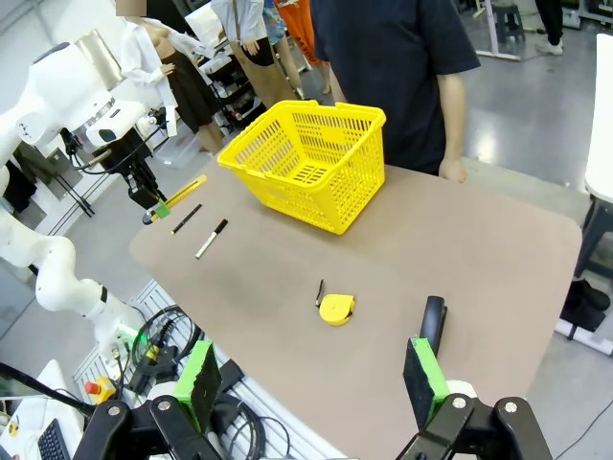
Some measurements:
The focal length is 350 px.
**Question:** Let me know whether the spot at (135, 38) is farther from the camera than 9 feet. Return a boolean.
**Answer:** false

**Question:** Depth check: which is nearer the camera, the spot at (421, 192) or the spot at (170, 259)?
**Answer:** spot at (421, 192)

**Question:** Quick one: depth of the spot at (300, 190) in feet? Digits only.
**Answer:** 2.1

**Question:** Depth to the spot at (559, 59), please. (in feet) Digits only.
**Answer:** 7.7

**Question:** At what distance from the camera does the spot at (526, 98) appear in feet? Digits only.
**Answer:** 7.1

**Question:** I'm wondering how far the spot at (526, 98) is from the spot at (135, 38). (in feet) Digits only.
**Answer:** 9.4

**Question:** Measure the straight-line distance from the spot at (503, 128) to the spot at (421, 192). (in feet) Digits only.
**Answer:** 6.0

